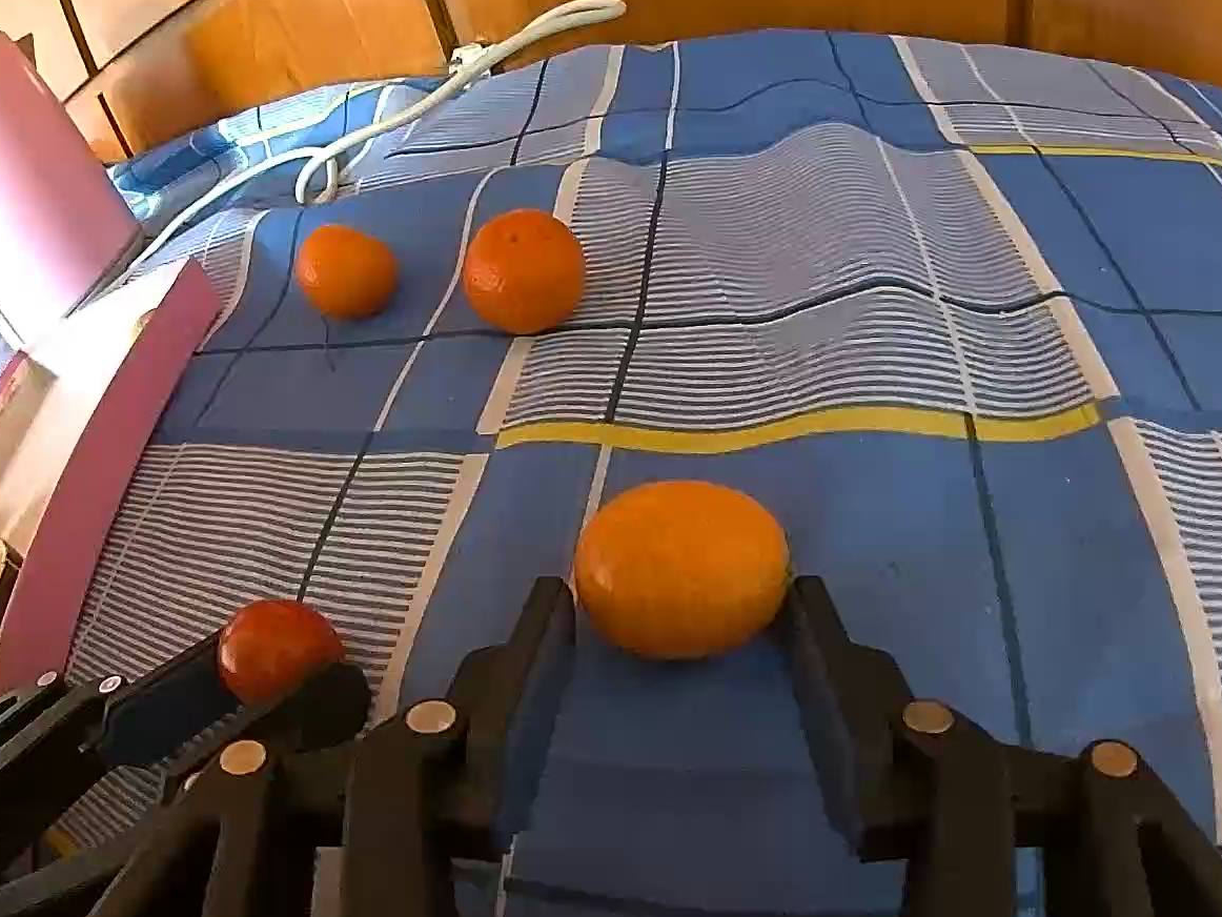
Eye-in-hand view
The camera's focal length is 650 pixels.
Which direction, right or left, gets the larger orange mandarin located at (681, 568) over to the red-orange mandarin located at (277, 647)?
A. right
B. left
B.
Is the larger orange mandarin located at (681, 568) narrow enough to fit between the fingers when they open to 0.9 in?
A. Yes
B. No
B.
